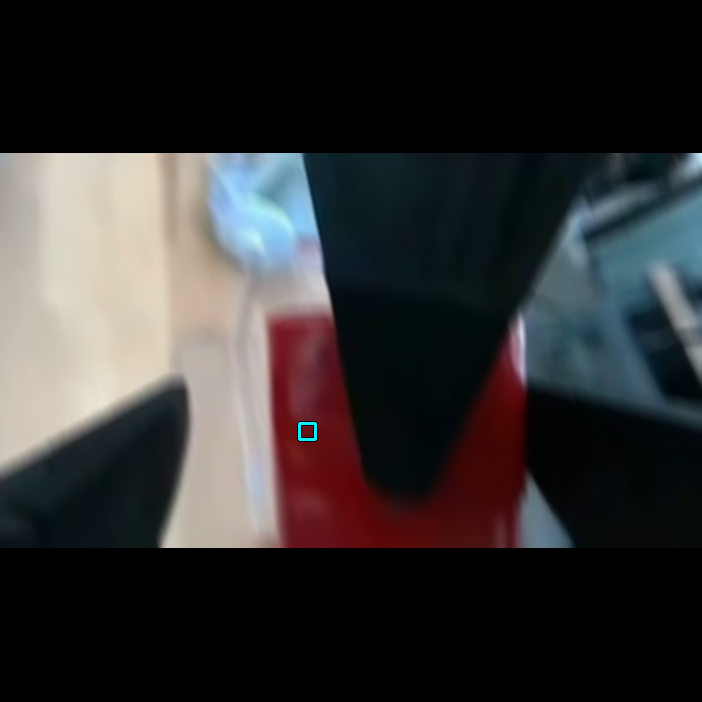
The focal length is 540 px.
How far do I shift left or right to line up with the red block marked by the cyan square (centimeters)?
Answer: left 1.0 cm
